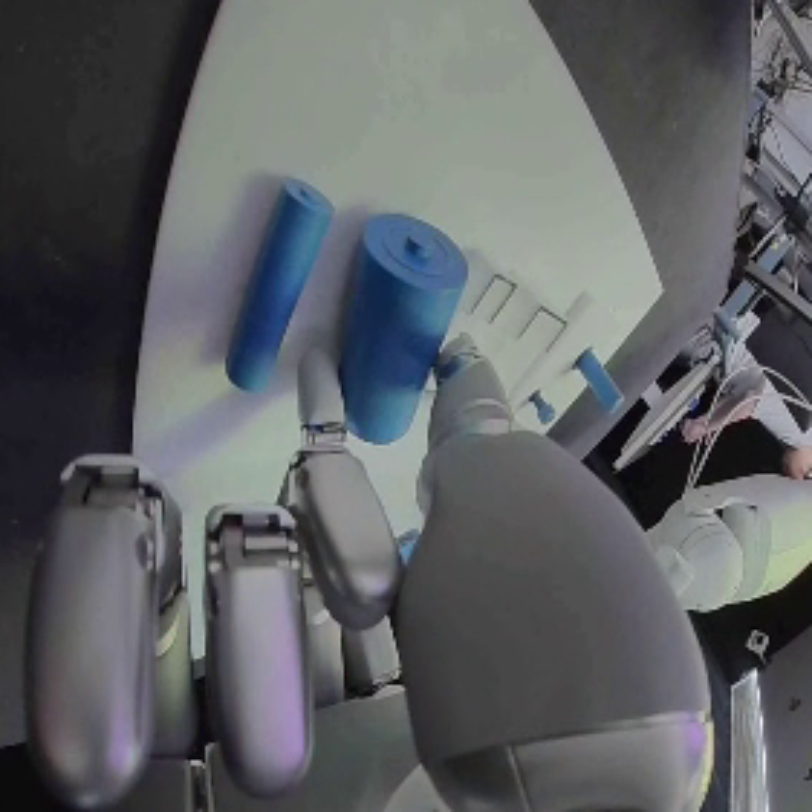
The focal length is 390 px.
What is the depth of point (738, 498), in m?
0.342
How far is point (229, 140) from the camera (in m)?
0.073
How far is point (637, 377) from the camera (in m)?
0.513
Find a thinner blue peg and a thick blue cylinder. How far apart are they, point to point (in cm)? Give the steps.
Thinner blue peg: at (275, 281), depth ≈ 9.1 cm
Thick blue cylinder: at (400, 322), depth ≈ 10.2 cm
Gap across the image ≈ 3.2 cm
Depth gap = 10.2 − 9.1 = 1.1 cm
Distance = √(gap across the image² + depth gap²) = √(3.2² + 1.1²) = 3.4 cm
